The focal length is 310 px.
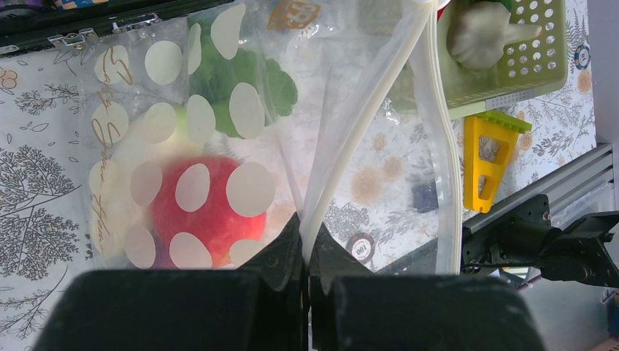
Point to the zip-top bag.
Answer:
[219,110]

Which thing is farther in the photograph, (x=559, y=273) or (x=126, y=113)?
(x=559, y=273)

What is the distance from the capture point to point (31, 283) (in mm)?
250

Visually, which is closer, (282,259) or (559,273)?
(282,259)

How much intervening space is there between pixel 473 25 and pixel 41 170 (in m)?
0.466

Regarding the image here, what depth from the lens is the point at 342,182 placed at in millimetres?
358

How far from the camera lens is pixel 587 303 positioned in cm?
60.6

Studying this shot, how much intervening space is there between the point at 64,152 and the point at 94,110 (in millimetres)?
41

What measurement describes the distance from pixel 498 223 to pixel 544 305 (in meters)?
0.226

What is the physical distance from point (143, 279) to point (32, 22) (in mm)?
262

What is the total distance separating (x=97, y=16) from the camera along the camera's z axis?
21.8cm

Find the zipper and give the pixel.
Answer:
[360,126]

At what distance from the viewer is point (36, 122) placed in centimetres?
24.1

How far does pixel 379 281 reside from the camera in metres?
0.034

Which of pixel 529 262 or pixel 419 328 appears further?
pixel 529 262

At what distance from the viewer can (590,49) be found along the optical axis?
0.531m

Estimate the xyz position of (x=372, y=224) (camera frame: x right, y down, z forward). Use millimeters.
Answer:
(74, 55, 380)

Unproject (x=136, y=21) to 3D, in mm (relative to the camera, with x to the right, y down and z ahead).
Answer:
(-130, -117, 232)

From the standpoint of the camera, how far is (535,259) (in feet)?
1.353
